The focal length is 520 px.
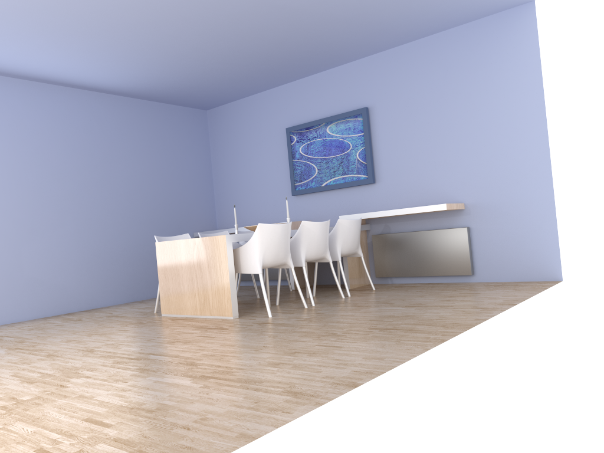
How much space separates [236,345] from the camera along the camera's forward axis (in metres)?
3.30

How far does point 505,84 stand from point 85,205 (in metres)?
4.94

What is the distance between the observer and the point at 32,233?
5.86m

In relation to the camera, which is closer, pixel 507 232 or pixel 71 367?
pixel 71 367

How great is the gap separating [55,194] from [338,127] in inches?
135

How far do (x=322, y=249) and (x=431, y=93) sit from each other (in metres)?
2.16

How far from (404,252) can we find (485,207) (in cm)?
102

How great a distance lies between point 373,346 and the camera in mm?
2918

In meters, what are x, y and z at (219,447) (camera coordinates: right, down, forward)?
(-0.26, 0.71, 1.67)

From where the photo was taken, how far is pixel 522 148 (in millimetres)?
5144

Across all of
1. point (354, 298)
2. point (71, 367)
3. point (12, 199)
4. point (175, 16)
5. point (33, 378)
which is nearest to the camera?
point (33, 378)

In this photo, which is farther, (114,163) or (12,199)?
(114,163)

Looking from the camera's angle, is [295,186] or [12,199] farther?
[295,186]

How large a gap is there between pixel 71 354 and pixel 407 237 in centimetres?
370

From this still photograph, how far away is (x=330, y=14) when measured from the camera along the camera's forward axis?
4.91 meters

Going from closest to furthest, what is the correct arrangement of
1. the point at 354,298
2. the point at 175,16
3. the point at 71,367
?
the point at 71,367, the point at 175,16, the point at 354,298

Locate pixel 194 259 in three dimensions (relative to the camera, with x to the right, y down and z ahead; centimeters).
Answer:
(-97, 30, 473)

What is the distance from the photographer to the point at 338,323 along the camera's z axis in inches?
148

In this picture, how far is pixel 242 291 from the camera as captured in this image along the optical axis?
688 cm

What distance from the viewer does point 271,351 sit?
303cm

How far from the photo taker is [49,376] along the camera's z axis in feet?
9.57

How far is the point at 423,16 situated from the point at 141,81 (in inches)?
133

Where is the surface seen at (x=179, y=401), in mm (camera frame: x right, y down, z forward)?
(-516, 739, 2204)
